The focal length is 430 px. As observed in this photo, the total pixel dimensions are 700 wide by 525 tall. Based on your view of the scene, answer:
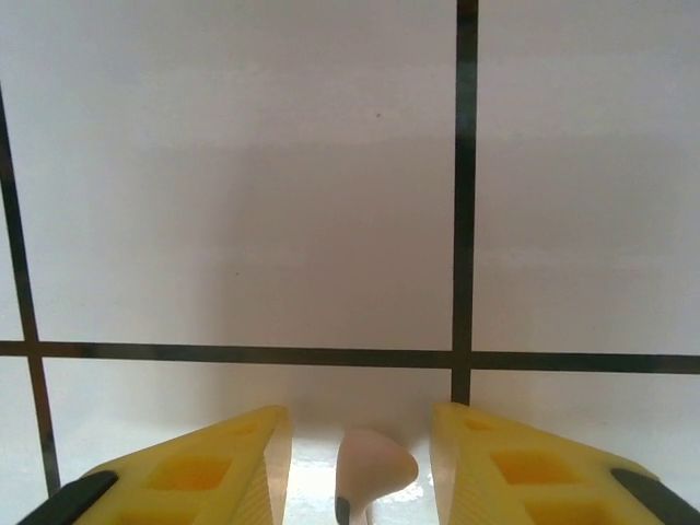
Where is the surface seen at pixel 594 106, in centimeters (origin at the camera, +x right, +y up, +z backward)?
(4.5, 3.0, -7.9)

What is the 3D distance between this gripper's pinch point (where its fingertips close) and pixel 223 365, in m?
0.033

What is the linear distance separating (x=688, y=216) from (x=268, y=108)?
0.083 meters

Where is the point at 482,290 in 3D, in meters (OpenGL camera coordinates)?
(0.027, -0.005, -0.087)

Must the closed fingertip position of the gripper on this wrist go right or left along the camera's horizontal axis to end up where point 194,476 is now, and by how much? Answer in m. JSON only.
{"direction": "left", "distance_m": 0.028}

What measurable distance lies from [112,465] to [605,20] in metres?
0.111

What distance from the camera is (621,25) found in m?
0.076

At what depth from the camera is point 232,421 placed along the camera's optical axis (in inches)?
3.22

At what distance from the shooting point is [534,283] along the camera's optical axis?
0.086m

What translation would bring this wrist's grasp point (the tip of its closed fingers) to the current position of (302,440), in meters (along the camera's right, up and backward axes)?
(-0.013, -0.005, -0.004)

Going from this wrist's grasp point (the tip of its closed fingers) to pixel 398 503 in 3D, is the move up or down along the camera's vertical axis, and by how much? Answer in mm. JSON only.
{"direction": "down", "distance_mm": 19}

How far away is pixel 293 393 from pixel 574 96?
0.082 metres

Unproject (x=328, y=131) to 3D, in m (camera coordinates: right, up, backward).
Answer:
(-0.004, 0.027, -0.085)

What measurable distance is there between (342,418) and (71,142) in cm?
8.4

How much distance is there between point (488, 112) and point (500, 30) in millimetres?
15

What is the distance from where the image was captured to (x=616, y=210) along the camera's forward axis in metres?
0.081

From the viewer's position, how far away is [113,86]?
0.089m

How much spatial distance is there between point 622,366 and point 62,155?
0.412 feet

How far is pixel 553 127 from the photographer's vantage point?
0.263 ft

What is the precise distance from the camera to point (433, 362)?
3.57 inches

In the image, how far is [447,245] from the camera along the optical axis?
0.283 feet

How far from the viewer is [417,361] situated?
0.091m
